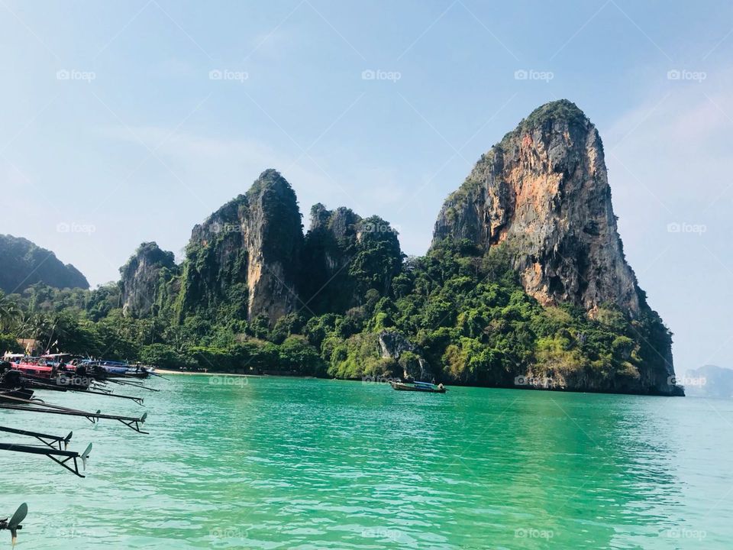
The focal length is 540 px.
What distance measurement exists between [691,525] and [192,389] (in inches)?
1921

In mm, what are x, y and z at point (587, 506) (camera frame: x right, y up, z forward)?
(6075, -6369, 14828)

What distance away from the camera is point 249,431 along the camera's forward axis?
25438 mm

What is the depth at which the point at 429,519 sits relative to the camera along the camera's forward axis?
12.8m

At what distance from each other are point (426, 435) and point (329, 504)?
49.4 ft

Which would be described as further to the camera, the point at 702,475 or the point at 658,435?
the point at 658,435

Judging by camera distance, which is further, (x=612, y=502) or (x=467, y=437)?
(x=467, y=437)

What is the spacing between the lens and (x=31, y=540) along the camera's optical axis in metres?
10.3

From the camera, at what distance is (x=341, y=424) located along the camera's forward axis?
30750 millimetres

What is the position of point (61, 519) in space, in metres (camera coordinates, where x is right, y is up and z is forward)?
(-6.49, -5.19, 11.48)

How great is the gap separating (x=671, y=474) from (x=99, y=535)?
797 inches

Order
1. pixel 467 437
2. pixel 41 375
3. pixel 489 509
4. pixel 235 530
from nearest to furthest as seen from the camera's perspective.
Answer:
pixel 235 530
pixel 489 509
pixel 467 437
pixel 41 375

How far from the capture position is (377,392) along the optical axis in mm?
66000

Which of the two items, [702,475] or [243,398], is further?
[243,398]

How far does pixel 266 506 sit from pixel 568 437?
21543 mm

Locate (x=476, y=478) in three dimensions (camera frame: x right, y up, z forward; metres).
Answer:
(3.55, -6.59, 17.47)

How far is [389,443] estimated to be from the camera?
955 inches

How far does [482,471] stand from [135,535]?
11.8 meters

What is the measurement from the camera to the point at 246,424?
2838 centimetres

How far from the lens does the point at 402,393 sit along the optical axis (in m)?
64.9

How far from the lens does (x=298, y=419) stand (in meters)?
32.0

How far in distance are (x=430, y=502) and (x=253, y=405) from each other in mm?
27942

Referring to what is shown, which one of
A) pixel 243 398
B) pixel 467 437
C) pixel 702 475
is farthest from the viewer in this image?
pixel 243 398
